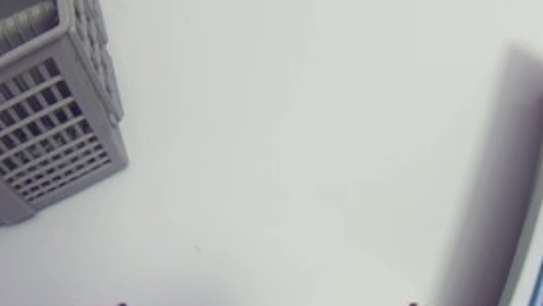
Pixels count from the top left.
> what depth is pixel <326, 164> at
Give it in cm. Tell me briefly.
Pixel <326, 164> lies at roughly 25.7 centimetres from the camera.
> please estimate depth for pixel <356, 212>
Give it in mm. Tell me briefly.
The depth of pixel <356, 212> is 243 millimetres.
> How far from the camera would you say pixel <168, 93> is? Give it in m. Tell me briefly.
The distance between the lens and pixel <168, 93> is 0.280 metres.
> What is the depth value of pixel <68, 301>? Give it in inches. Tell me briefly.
The distance from the camera to pixel <68, 301> is 8.4 inches.
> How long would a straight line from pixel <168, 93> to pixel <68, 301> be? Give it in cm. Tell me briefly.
Pixel <168, 93> and pixel <68, 301> sit about 14.0 centimetres from each other.
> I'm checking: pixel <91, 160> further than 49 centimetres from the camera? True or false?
False.
